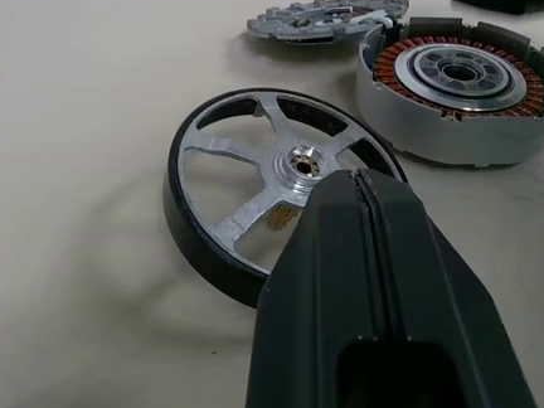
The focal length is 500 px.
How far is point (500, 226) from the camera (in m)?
0.169
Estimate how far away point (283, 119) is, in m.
0.165
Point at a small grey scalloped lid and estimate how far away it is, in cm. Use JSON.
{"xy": [323, 19], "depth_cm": 24.9}
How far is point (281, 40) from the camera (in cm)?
25.6
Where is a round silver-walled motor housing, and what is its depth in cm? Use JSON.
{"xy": [460, 87], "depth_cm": 20.0}
